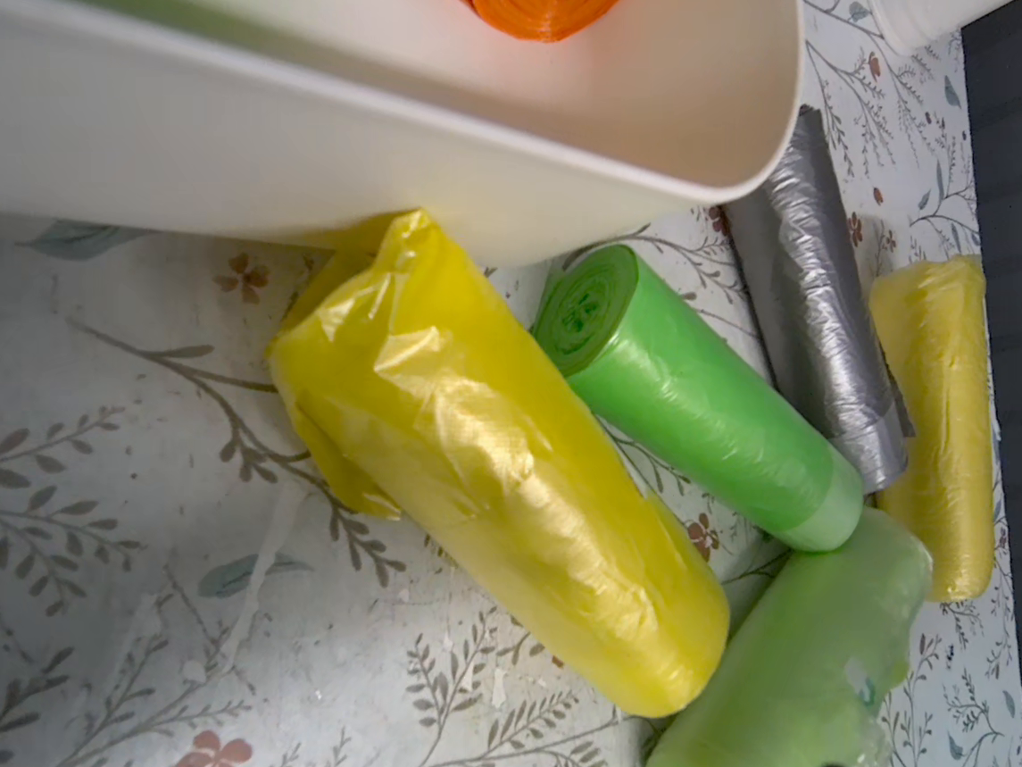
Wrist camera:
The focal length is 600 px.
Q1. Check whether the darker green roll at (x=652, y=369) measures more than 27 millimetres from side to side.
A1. Yes.

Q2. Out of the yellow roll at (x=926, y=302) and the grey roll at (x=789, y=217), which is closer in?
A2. grey roll

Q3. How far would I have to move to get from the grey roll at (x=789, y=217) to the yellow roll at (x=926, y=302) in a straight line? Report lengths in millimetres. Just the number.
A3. 122

